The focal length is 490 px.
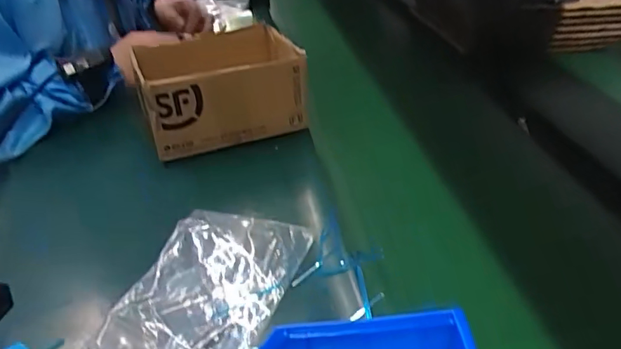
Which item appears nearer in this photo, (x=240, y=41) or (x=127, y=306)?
(x=127, y=306)

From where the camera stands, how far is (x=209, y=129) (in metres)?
0.586

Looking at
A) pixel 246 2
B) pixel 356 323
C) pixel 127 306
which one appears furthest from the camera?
pixel 246 2

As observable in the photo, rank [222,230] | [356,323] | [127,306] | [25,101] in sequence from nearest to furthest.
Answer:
[356,323]
[127,306]
[222,230]
[25,101]

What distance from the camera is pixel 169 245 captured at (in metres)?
0.433

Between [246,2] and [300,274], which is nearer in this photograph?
[300,274]

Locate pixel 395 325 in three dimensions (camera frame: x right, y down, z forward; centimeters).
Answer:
(5.3, 9.3, 30.2)

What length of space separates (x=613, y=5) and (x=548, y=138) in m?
0.537

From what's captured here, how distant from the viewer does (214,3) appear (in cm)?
110.8

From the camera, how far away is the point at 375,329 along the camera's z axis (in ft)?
0.986

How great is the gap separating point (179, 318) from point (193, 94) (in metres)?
0.266

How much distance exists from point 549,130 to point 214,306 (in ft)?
1.560

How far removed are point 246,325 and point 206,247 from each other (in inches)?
3.39

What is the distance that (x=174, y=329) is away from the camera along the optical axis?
386mm

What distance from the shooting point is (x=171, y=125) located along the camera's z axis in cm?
56.6

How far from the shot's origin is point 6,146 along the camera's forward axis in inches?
24.69

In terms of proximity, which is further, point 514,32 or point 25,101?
point 514,32

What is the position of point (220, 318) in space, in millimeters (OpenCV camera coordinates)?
(-71, 114, 386)

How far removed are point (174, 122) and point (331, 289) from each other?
275 mm

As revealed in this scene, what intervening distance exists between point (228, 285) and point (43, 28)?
485 millimetres

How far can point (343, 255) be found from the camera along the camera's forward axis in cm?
44.0

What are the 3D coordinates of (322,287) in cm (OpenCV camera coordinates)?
(1.0, 9.8, 42.5)

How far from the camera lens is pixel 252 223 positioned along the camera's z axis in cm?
47.7
